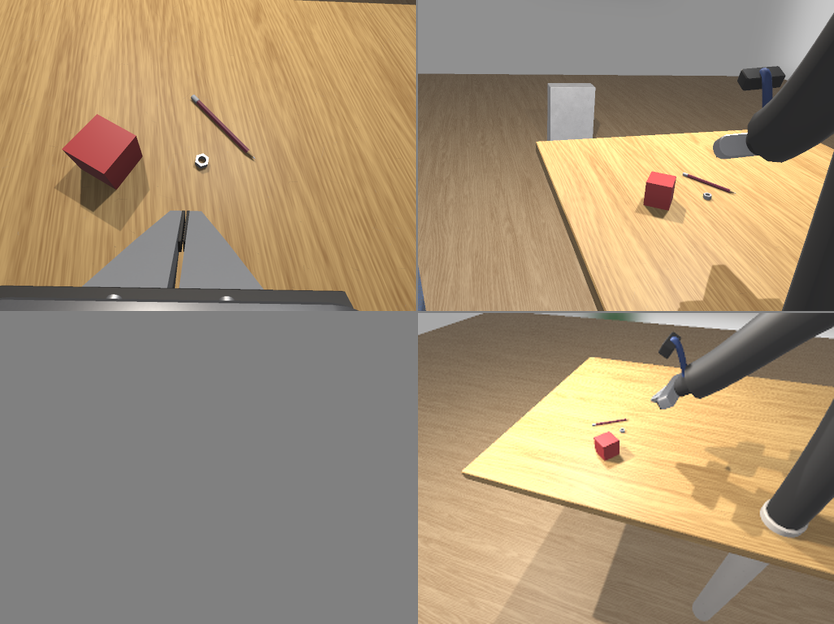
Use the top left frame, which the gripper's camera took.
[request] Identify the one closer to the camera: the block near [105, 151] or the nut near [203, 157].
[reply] The block.
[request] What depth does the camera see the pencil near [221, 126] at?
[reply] 320 mm.
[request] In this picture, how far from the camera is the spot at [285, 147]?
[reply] 325 mm.
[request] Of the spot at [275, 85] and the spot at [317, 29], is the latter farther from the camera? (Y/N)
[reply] Y.
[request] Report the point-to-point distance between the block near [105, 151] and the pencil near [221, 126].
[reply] 155 mm.
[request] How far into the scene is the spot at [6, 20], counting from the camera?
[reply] 369 mm.
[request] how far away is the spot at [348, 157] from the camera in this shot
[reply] 330 mm.
